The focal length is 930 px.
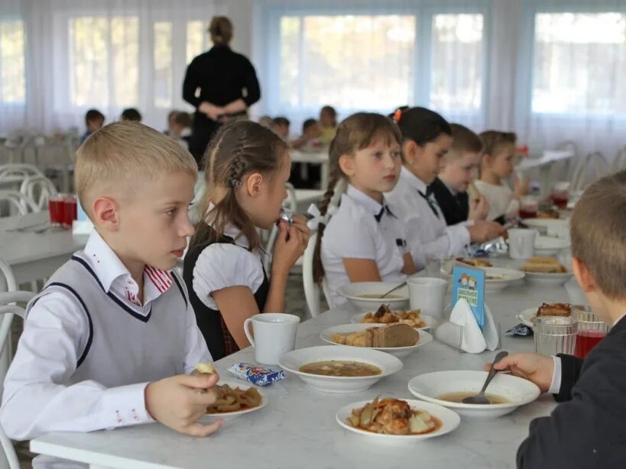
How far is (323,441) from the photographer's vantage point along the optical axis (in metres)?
1.30

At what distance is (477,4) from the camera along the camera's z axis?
31.4 ft

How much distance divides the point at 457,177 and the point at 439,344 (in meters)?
2.11

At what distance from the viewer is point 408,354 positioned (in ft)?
5.72

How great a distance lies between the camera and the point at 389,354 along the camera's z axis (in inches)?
66.7

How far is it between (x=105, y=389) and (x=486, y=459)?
555 mm

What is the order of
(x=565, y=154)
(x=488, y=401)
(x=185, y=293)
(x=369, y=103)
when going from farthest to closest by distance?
(x=369, y=103) → (x=565, y=154) → (x=185, y=293) → (x=488, y=401)

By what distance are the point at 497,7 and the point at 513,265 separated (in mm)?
7156

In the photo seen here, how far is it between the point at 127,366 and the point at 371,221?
4.68 ft

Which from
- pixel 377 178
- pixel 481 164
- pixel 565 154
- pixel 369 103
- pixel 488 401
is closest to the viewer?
pixel 488 401

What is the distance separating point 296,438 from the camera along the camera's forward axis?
4.29 ft

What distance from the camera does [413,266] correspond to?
3.21 metres

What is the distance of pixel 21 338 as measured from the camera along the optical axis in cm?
146

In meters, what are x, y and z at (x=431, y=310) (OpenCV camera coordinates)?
(0.27, 0.17, 2.10)

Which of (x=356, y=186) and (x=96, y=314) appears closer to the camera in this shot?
(x=96, y=314)

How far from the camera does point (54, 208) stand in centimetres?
350

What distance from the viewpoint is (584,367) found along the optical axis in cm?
121

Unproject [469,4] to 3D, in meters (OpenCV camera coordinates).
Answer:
(1.62, -2.38, 9.61)

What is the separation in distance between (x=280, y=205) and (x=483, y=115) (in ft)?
25.4

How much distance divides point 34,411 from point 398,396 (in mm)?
567

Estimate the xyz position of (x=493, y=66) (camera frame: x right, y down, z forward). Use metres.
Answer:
(1.86, -1.73, 9.62)

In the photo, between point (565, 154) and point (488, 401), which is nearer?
point (488, 401)

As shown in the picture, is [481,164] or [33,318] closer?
[33,318]
